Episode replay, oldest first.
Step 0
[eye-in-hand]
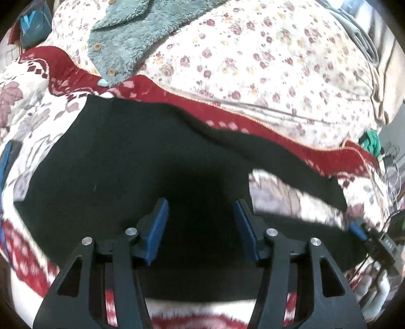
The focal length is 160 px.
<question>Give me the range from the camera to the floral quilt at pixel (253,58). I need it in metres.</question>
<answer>Depth: 0.328 m.</answer>
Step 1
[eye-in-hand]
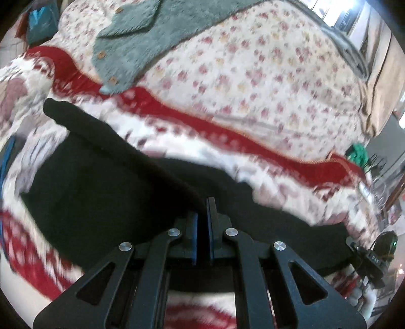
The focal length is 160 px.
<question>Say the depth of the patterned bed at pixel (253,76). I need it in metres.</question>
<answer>Roughly 0.392 m from the viewpoint.</answer>
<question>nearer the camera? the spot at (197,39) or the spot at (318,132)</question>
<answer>The spot at (197,39) is closest.</answer>
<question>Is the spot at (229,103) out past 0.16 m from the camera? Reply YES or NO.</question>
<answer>YES</answer>
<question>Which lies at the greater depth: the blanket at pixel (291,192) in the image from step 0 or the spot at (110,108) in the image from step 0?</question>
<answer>The blanket at pixel (291,192) in the image from step 0 is more distant.</answer>
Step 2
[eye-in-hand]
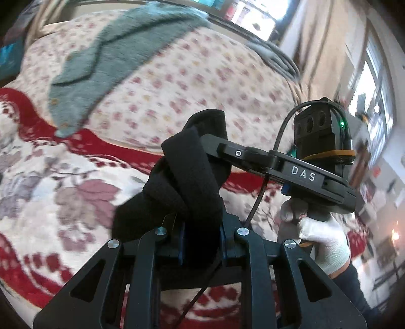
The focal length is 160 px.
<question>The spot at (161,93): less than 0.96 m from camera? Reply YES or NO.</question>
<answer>YES</answer>
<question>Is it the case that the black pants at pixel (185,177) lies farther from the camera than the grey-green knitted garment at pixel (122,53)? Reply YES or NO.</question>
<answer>NO</answer>
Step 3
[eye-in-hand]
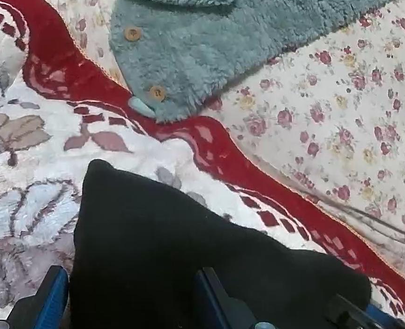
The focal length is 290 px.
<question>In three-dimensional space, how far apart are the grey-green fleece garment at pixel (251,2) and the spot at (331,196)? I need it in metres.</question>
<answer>approx 0.346 m</answer>
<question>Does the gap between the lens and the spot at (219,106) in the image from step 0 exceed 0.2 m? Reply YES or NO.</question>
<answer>YES</answer>
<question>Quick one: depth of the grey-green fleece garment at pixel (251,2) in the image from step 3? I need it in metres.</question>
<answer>The depth is 0.441 m.</answer>
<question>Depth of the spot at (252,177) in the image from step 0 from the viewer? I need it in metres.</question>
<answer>I'd say 0.238 m.</answer>
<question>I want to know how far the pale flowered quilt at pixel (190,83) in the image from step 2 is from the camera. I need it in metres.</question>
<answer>0.512 m.</answer>
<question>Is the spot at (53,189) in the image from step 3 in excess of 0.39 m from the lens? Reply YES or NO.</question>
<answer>NO</answer>
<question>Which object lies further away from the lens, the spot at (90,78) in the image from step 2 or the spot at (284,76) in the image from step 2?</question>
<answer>I think the spot at (284,76) in the image from step 2.</answer>
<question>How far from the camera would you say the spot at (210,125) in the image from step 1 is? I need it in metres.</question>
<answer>About 0.401 m.</answer>
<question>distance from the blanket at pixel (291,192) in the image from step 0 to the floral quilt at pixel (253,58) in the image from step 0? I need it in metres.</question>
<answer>Close to 0.347 m.</answer>
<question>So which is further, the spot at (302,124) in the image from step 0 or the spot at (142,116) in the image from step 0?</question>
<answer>That's the spot at (302,124) in the image from step 0.</answer>
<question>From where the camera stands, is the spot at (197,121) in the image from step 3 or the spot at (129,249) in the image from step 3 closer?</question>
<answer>Closer: the spot at (129,249) in the image from step 3</answer>
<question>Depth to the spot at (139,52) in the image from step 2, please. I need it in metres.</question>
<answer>0.408 m from the camera.</answer>
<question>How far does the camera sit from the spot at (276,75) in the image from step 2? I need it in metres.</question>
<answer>Approximately 0.574 m.</answer>
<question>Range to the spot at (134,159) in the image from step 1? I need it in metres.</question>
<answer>The spot at (134,159) in the image from step 1 sits about 0.123 m away.</answer>
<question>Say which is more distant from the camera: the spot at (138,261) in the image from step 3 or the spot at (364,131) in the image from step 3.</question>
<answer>The spot at (364,131) in the image from step 3, it's more distant.</answer>
